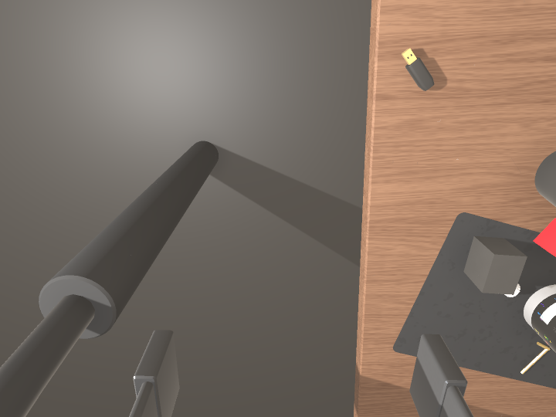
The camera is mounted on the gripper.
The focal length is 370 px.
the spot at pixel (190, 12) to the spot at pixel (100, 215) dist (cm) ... 69.2
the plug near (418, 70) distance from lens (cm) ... 34.4
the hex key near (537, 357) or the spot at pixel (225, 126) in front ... hex key near (537, 357)
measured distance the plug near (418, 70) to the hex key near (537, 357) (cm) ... 40.1
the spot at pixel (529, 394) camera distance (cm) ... 50.5
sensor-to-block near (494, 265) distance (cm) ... 38.3
